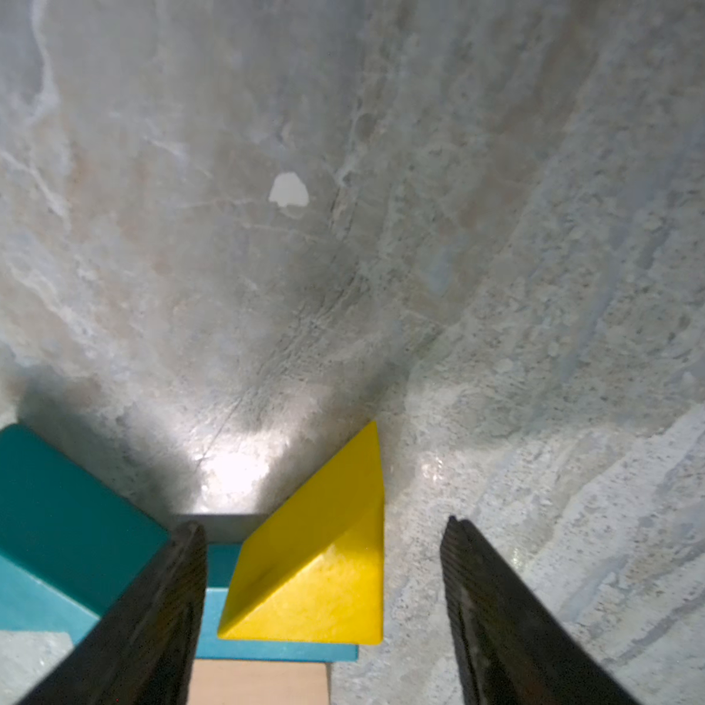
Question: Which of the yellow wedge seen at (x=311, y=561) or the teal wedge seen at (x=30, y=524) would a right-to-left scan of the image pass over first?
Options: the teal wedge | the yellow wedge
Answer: the yellow wedge

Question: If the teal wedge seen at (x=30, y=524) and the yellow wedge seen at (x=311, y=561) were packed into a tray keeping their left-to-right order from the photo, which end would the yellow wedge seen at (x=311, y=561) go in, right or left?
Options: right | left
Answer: right

